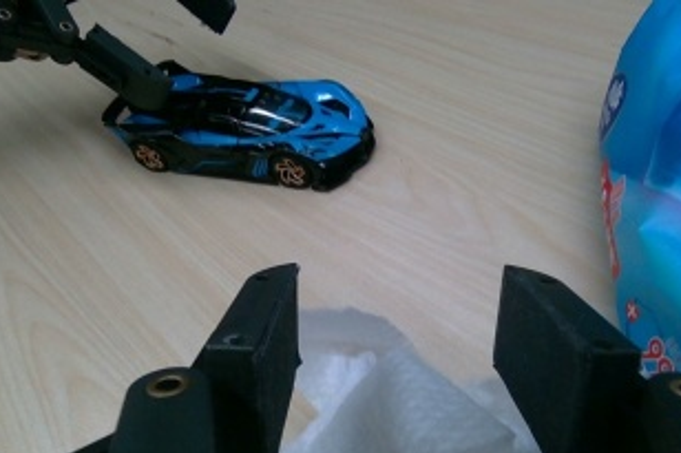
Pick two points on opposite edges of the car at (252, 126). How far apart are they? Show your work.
Physical size: about 15.9 cm
Endpoints: (105, 110), (375, 141)
Size in pixels = sqrt((375 - 105)^2 + (141 - 110)^2) = 272 px
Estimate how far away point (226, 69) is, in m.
0.353
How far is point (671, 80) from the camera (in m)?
0.172
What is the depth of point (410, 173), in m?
0.249
